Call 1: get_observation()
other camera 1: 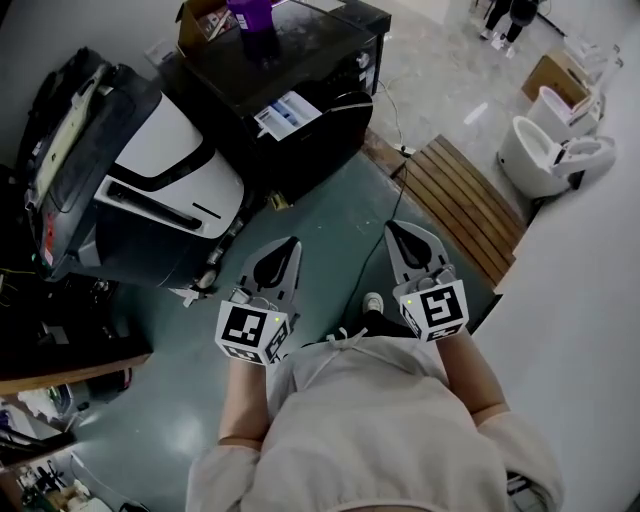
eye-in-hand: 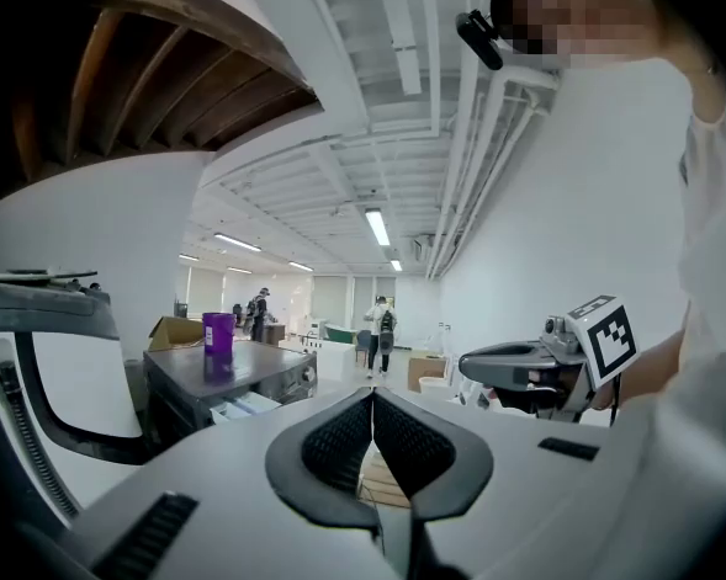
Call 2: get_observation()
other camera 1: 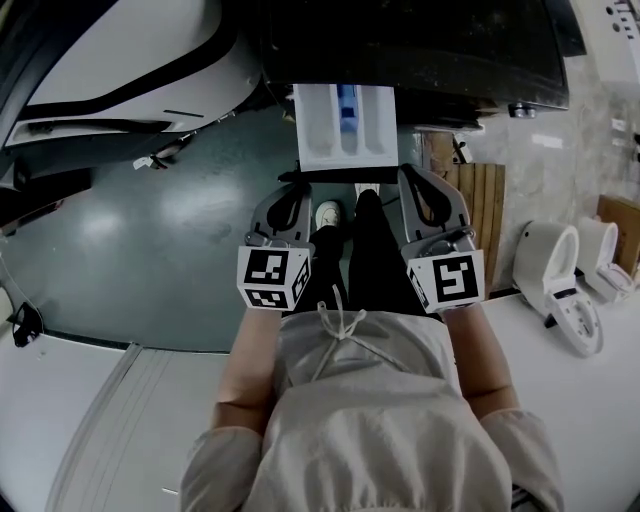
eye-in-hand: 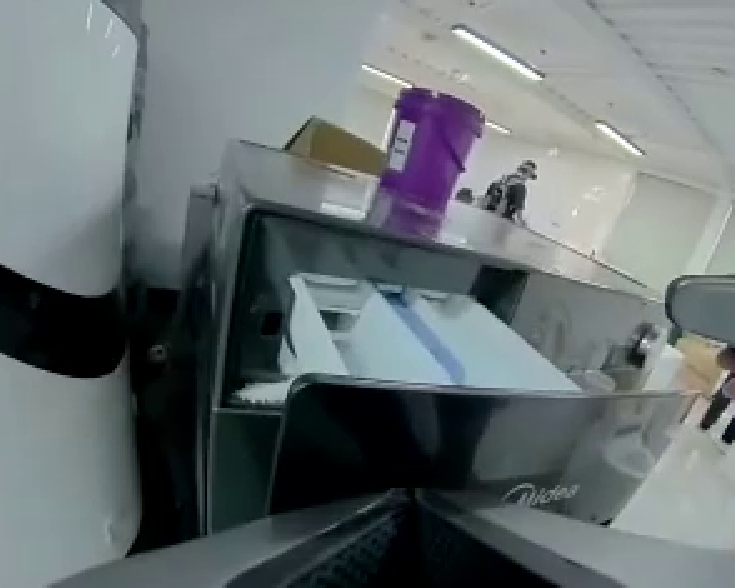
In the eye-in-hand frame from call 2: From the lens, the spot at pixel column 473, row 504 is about 0.1 m away.
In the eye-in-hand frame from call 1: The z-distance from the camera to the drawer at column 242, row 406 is 0.4 m.
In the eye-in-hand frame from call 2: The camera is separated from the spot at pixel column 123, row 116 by 0.4 m.
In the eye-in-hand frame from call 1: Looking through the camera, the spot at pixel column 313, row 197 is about 2.5 m away.
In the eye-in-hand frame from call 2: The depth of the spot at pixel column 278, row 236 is 0.2 m.
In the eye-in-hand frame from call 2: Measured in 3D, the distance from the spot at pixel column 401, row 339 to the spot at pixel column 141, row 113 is 1.3 m.
